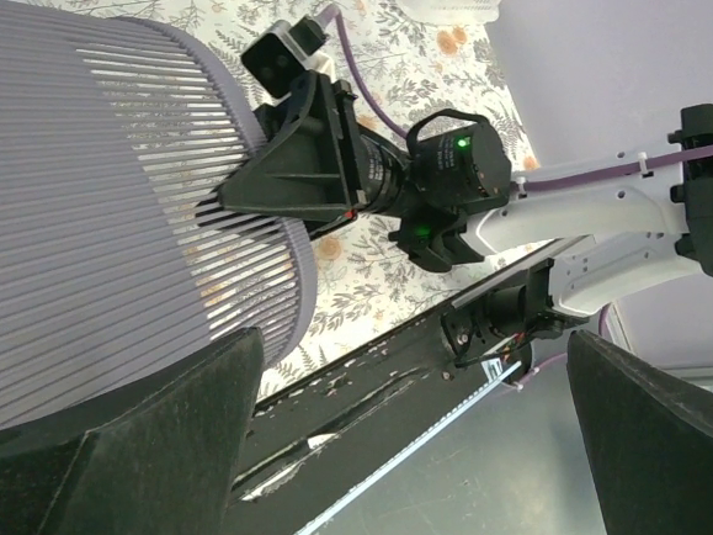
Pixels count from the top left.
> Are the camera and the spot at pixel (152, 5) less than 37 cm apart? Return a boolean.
False
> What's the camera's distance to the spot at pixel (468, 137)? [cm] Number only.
36.6
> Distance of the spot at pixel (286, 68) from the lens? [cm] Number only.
39.4
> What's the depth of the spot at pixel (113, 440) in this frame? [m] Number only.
0.083
